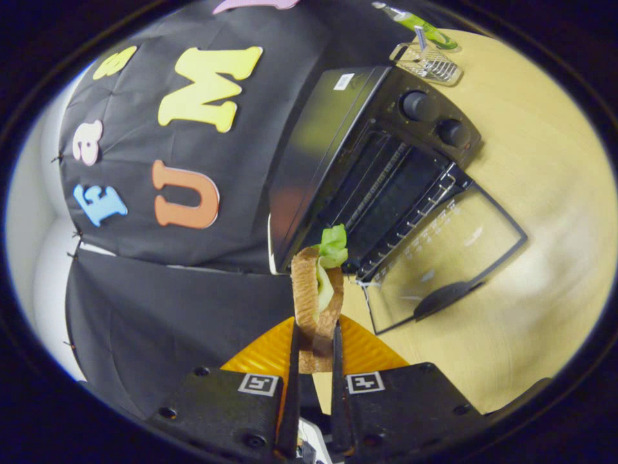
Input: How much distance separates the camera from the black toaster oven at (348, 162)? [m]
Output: The camera is 0.188 m from the black toaster oven at (348, 162).
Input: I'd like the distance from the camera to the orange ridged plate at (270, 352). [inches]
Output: Depth: 3.4 in.
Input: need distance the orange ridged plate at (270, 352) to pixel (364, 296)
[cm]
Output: I get 36.0 cm.
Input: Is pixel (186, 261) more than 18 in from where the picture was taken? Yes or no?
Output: Yes
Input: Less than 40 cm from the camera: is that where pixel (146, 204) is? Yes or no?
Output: No
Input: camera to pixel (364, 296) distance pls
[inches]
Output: Maybe 16.1 in.
